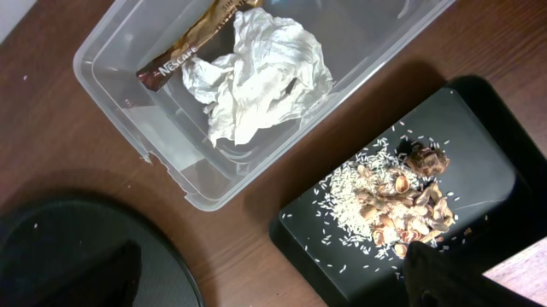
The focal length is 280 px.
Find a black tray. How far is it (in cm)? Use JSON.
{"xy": [494, 176], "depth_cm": 30.9}
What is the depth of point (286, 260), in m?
0.359
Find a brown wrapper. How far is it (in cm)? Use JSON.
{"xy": [155, 73], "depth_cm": 29.8}
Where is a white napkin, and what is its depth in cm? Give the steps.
Pixel: (242, 82)
Opposite edges: (197, 98), (316, 42)
Span in the image = sqrt((316 - 197)^2 + (98 - 42)^2) = 132 px
Actual span: about 14.5 cm
Depth = focal length * actual span / span in the image = 280 * 14.5 / 132 = 30.8 cm
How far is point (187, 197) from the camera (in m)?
0.245
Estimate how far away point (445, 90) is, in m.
0.300
